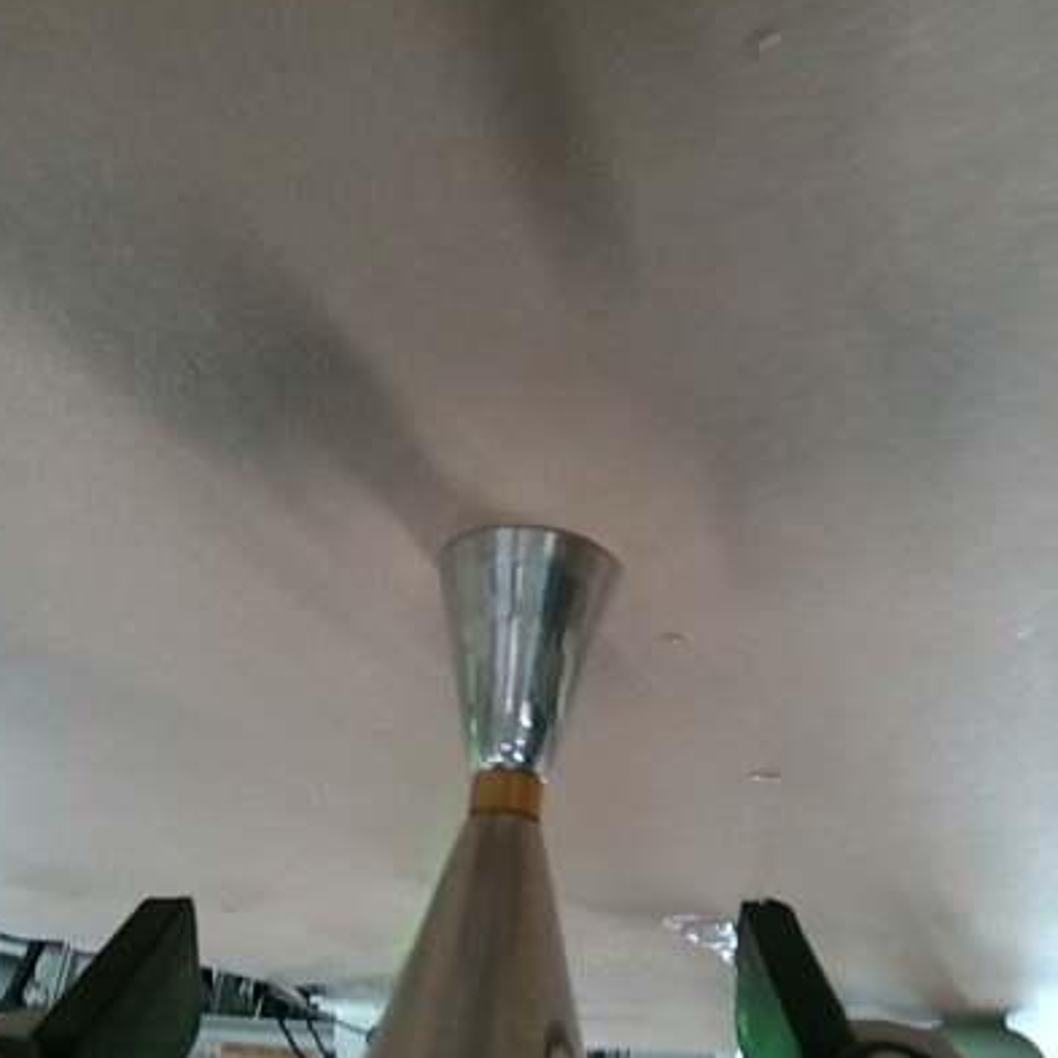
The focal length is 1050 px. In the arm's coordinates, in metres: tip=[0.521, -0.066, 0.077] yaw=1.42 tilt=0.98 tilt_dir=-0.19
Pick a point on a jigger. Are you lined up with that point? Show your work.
Jigger: at (504, 835)
Where the gripper would land if lowered vertically: (465, 974)
Gap right in the image: about 0.004 m
Gap up in the image: about -0.020 m (measured parallel to the ground, though from here the point appears above the landing spot)
Image right, in the arm's axes = (cos(yaw), sin(yaw)) = (cos(1.42), sin(1.42)) = (0.150, 0.989)
Image up, in the arm's axes = (-sin(yaw), cos(yaw)) = (-0.989, 0.150)
Move = gap right * image right + gap up * image up = 0.004 * (0.150, 0.989) + (-0.020) * (-0.989, 0.150) = (0.020, 0.001) m
Goal = tip + move = (0.521, -0.066) + (0.020, 0.001) = (0.541, -0.065) m
Length of the move = sqrt(0.020^2 + 0.001^2) = 0.02002 m
Lined up (within 0.02 m)? 0.02002 >= 0.02, so no
